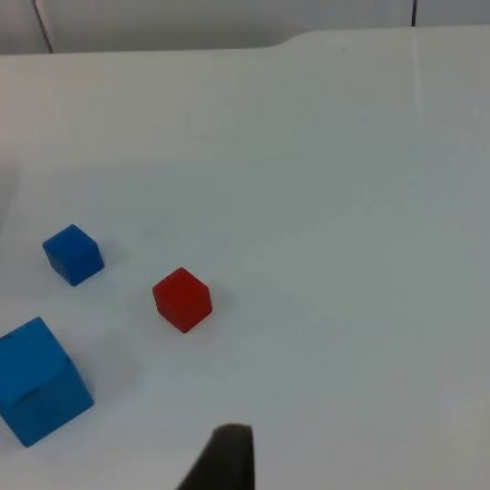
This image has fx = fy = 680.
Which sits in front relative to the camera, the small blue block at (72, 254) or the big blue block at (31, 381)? the big blue block
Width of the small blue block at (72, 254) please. 39 millimetres
